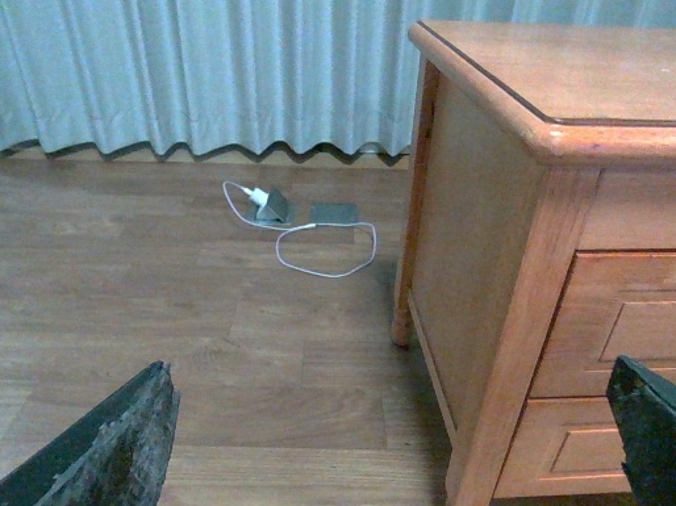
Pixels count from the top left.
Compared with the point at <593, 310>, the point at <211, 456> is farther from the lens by 0.307 m.
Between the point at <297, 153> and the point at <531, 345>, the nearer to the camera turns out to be the point at <531, 345>.
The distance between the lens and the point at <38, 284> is 1.032 m.
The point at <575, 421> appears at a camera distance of 0.472 m.
